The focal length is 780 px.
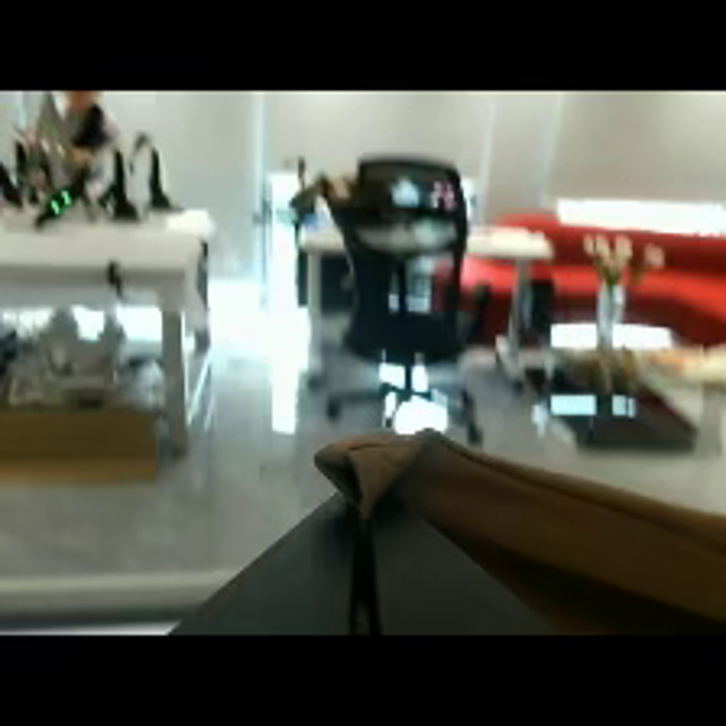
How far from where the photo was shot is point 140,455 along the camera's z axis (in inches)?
110.09

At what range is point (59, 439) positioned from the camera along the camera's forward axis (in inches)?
108.34

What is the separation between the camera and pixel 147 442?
109.59 inches
